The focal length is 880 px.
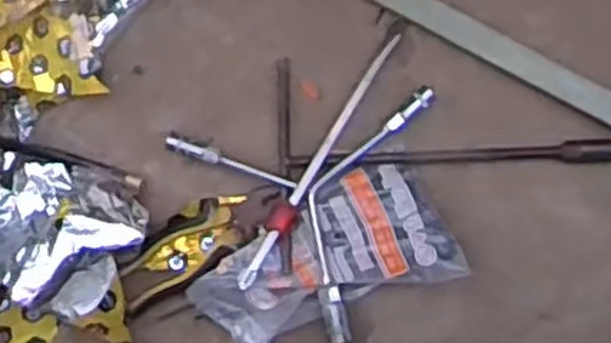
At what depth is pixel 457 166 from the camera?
79.2 cm

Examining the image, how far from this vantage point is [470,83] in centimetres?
79.2

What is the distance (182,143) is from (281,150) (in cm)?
9.0

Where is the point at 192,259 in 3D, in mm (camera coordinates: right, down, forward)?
(-105, 82, 816)

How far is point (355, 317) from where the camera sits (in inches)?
31.06

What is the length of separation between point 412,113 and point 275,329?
22.4cm

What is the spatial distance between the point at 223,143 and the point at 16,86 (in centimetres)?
19.7

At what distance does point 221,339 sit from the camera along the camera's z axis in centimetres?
81.5

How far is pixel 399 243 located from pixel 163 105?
9.99 inches

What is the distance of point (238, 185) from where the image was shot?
807 mm

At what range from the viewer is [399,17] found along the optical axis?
0.807 meters

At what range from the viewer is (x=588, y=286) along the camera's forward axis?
77.6cm

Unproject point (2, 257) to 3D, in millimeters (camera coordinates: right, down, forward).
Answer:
(-279, 80, 799)

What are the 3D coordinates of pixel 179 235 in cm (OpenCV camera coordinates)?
(-11.7, 5.9, 81.6)

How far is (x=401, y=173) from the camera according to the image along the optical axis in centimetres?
78.7

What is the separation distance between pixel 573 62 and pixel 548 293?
0.200m

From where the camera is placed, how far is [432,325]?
0.784 metres

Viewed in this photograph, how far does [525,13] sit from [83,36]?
39.5 cm
